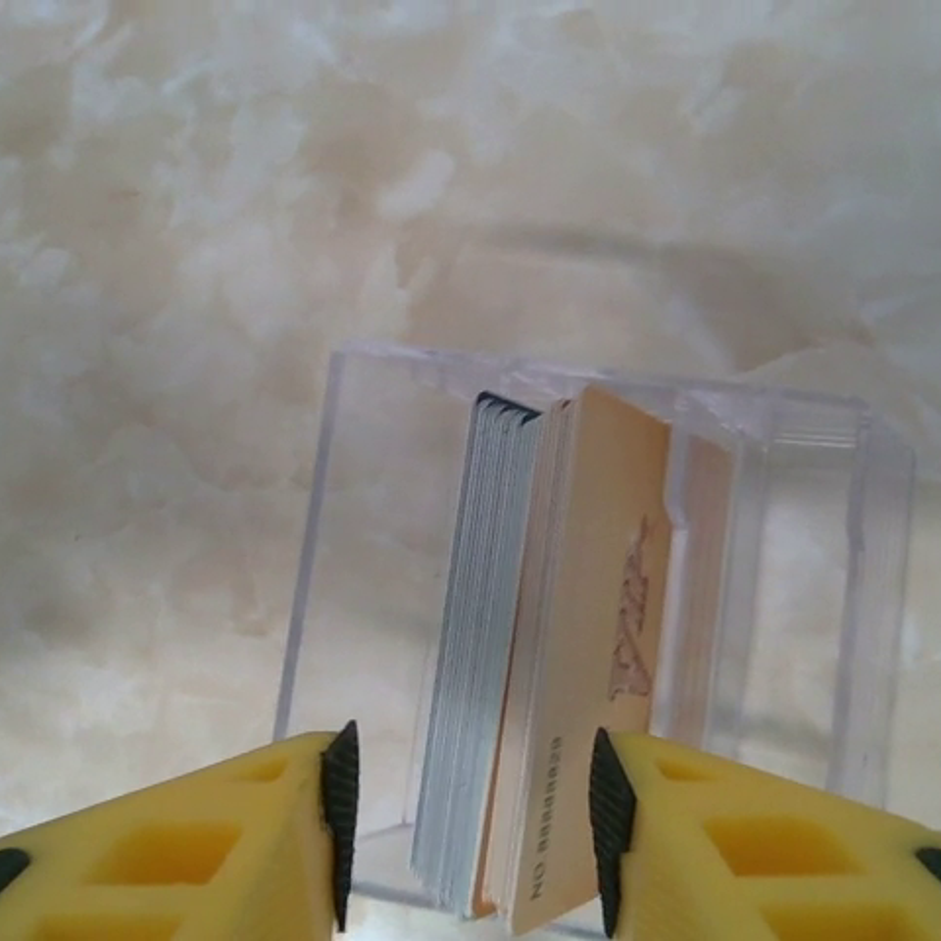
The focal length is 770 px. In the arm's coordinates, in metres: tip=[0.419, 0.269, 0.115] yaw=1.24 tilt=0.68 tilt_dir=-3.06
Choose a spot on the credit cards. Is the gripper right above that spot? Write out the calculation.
Credit cards: at (526, 647)
Going straight down, the gripper lands at: (535, 728)
Gap right in the picture ~ -0.001 m
Gap up in the picture ~ 0.013 m
Picture right, in the arm's axes = (cos(yaw), sin(yaw)) = (cos(1.24), sin(1.24)) = (0.325, 0.946)
Picture up, in the arm's axes = (-sin(yaw), cos(yaw)) = (-0.946, 0.325)
Move = gap right * picture right + gap up * picture up = -0.001 * (0.325, 0.946) + 0.013 * (-0.946, 0.325) = (-0.013, 0.003) m
New position = tip + move = (0.419, 0.269) + (-0.013, 0.003) = (0.406, 0.272) m
Length of the move = sqrt((-0.013)**2 + 0.003**2) = 0.013 m
Lined up (within 0.02 m)? 0.013 < 0.02, so yes
